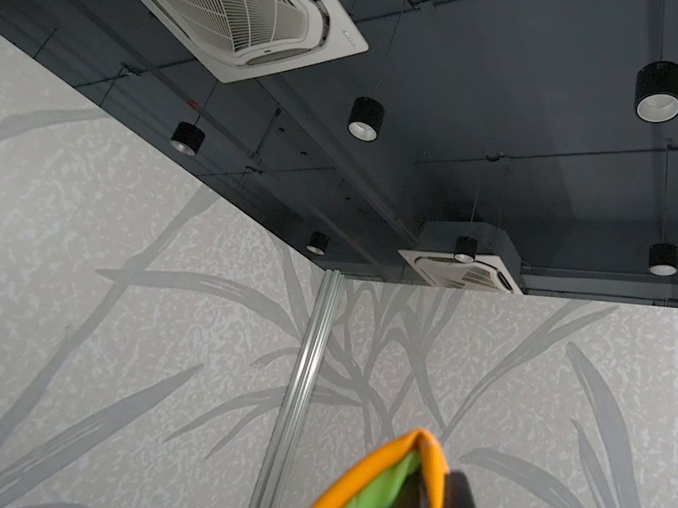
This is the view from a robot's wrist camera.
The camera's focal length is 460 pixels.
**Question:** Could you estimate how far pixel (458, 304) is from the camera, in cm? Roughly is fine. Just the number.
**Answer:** 79

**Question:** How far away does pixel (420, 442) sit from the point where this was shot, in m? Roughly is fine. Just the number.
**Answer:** 0.10

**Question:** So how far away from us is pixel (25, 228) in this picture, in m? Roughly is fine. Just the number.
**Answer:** 0.58

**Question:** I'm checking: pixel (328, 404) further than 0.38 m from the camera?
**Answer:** Yes

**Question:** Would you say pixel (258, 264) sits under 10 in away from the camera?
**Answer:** No

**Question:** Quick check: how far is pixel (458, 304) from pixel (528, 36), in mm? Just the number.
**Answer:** 2398

